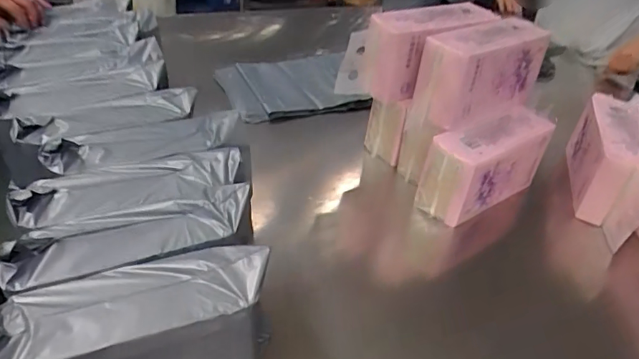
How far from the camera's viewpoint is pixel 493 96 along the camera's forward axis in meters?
0.901

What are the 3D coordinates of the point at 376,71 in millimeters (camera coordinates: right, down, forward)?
(106, -202, 950)

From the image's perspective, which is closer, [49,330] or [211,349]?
[49,330]

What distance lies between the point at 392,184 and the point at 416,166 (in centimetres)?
6.0

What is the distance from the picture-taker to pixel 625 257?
2.789 ft

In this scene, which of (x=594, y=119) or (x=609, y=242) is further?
(x=594, y=119)

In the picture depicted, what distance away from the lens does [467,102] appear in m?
0.845

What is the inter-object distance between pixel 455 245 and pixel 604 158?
0.284 m

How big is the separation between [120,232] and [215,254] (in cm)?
12.3

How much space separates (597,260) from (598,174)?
0.154 metres

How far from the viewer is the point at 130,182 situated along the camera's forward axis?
628 mm

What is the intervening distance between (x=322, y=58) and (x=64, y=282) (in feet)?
3.068

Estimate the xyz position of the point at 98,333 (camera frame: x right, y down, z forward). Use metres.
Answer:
(-0.200, 0.140, 0.461)

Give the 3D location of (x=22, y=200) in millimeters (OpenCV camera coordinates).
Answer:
(-331, 24, 567)

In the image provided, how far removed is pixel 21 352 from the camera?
17.25 inches

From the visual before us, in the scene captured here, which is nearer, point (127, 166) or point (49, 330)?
point (49, 330)

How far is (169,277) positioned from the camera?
1.678 ft

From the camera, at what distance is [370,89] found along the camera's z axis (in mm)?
948

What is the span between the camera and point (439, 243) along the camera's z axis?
87.0 cm

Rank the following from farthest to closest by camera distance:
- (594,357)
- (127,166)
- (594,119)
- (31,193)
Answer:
(594,119), (594,357), (127,166), (31,193)

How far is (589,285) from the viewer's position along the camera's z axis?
0.907 metres

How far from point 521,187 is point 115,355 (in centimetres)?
76.1

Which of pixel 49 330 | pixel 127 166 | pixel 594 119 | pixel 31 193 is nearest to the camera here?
pixel 49 330
